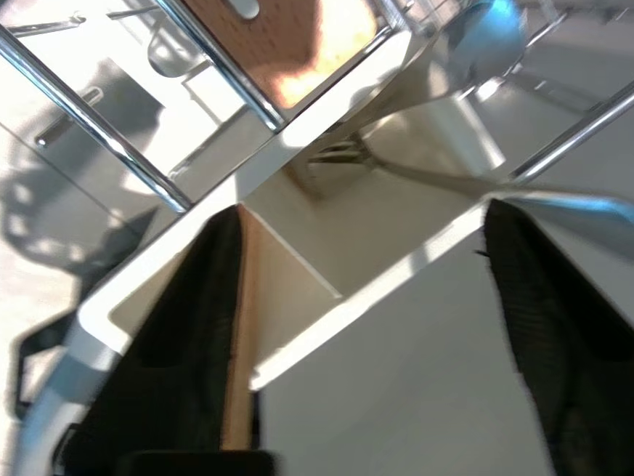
Given the surface at (x=354, y=256) and the surface at (x=70, y=396), return the one farther from the camera.
=> the surface at (x=70, y=396)
Estimate the camera's range to the surface at (x=451, y=128). (in cm) Round it. Say it as you would aloud.
=> seventeen centimetres
depth from camera for the surface at (x=391, y=54)
(in cm) Round it. Say it as you would aloud.
=> fifteen centimetres
I'd like to know how much farther the surface at (x=291, y=327) is than the surface at (x=322, y=15) from where the camera is. (in cm) Round it. Say it as you would aloud.
=> five centimetres
How far off is the surface at (x=294, y=61) from whoever took this picture? (in cm) Round it. Say it as you would aloud.
=> fifteen centimetres
